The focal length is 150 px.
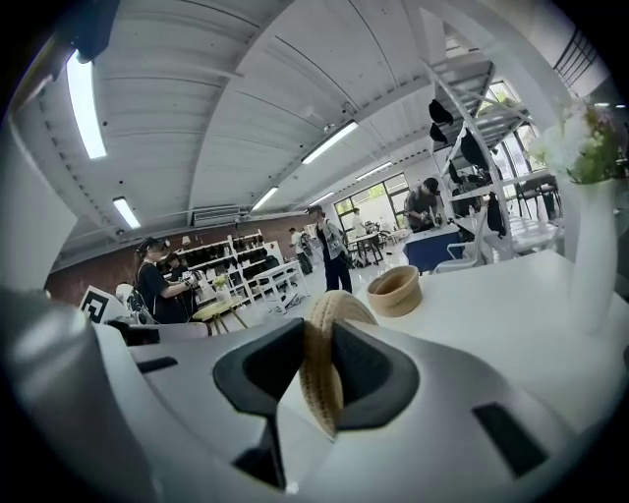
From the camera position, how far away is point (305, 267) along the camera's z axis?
15.678 feet

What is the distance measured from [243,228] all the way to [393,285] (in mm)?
4859

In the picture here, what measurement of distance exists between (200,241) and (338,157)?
173.79 inches

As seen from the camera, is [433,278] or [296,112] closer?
[433,278]

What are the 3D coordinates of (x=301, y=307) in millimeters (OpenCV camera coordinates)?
(-333, 1083, 2573)

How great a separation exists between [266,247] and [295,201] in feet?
5.99

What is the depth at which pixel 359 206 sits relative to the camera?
15.824 ft

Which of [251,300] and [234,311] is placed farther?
[251,300]

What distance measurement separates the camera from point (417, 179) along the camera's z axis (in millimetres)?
4054

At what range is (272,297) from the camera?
11.910 feet

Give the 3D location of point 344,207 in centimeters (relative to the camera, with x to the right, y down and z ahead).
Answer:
(84.3, -135.0, 487.2)

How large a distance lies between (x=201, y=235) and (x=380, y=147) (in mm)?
5560

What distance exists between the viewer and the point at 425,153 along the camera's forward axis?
370.1cm

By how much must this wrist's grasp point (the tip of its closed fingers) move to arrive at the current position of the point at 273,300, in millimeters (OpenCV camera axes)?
(-1105, 1224, 3285)

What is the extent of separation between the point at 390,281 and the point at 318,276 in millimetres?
3828

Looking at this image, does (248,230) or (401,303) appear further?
(248,230)

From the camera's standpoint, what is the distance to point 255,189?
3.63 metres

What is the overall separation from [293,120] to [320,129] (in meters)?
0.59

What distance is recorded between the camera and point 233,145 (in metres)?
1.87

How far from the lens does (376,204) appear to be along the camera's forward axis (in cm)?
449.5

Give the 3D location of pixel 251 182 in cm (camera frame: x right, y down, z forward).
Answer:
(-164.7, -157.7, 321.0)

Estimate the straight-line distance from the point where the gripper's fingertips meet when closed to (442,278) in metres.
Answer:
0.59

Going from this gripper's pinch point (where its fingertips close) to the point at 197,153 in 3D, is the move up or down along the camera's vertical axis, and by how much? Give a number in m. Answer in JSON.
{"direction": "up", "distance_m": 1.470}

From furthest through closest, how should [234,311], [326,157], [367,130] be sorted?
[326,157], [367,130], [234,311]

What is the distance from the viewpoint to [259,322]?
2357mm

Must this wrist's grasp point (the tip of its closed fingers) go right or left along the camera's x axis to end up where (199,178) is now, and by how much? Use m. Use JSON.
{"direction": "left", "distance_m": 2.036}

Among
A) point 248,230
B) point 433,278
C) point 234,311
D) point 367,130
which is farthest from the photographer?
point 248,230
